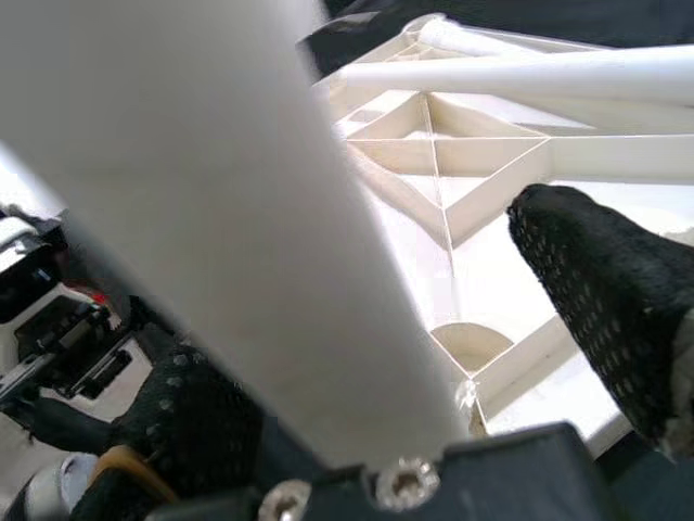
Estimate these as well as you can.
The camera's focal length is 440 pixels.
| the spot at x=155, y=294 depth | 67 millimeters |
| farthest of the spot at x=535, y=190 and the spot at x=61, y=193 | the spot at x=535, y=190 |
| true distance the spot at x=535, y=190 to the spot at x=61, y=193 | 87 millimeters |
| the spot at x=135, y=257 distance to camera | 65 millimeters |
